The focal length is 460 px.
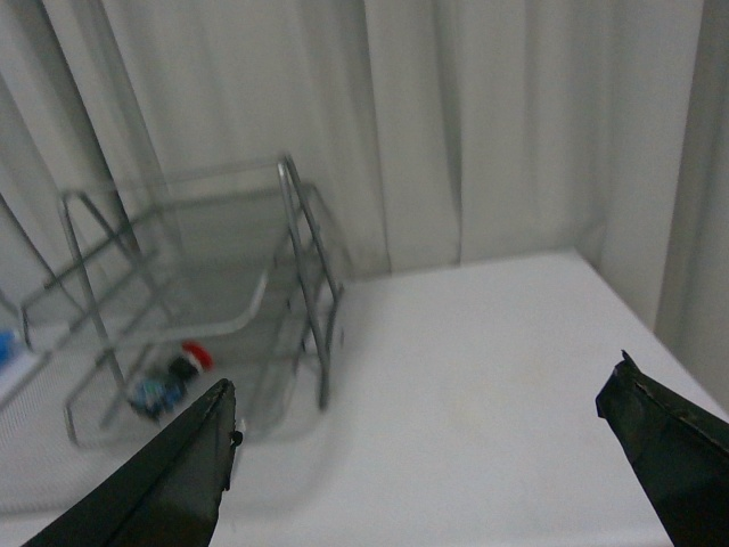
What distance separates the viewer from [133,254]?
2.257 ft

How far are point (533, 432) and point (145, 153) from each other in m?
0.610

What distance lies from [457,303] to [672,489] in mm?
572

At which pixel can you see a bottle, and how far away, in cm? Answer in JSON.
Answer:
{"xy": [172, 376], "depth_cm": 43.3}

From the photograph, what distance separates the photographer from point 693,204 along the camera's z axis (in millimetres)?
629

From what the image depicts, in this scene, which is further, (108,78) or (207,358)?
(108,78)

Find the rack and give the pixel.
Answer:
(302, 228)

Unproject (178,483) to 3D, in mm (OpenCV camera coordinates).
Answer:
(-31, 34, 75)

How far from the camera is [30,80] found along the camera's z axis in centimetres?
56.6

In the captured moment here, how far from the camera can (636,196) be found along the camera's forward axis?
0.615 meters

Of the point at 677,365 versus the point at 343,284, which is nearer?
the point at 677,365

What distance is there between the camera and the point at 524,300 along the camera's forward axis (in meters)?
0.631

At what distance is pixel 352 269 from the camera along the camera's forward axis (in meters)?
0.736

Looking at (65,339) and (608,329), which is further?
(608,329)

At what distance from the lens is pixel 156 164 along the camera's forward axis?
0.646 meters

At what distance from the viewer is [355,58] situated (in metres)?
0.575

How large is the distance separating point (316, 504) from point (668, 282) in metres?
0.606

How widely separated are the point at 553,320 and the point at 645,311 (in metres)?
0.189

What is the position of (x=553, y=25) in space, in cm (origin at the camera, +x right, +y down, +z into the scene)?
(23.2, -31.4, 55.6)
